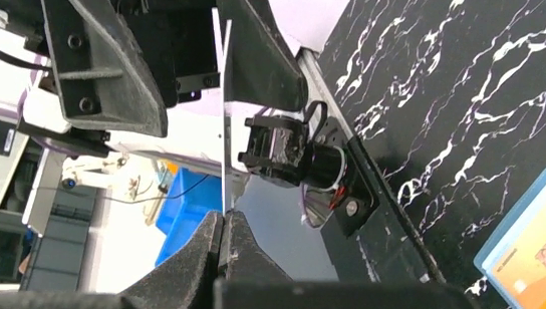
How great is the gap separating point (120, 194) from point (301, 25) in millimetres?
1019

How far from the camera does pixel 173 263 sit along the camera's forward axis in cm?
9.3

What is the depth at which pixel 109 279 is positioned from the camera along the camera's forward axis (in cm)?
250.6

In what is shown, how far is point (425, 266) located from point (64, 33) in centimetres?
39.3

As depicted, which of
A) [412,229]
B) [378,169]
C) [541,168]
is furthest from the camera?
[378,169]

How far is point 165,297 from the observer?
74 mm

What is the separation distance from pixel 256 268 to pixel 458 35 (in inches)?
18.75

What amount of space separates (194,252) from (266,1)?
14.3 centimetres

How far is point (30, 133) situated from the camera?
20.02 inches

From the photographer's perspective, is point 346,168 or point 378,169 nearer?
point 378,169

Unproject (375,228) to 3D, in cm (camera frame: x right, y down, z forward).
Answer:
(12.2, 8.9, 52.7)

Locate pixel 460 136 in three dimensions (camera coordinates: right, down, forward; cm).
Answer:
(18.7, -1.7, 44.9)

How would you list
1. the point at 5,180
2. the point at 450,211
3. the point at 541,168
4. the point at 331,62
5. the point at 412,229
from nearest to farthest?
the point at 541,168, the point at 450,211, the point at 412,229, the point at 331,62, the point at 5,180

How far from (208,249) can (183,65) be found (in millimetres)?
154

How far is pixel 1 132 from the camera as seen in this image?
90.3cm

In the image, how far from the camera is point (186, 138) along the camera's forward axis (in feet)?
1.865

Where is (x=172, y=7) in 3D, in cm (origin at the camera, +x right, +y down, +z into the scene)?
(-5.1, -7.4, 21.9)

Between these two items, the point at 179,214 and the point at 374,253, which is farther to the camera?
the point at 179,214

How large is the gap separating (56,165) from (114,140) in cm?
56.4

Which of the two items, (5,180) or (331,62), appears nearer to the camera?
(331,62)

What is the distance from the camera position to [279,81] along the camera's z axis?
0.186 m

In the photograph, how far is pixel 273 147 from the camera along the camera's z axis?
0.543 m

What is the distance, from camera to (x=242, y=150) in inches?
21.79
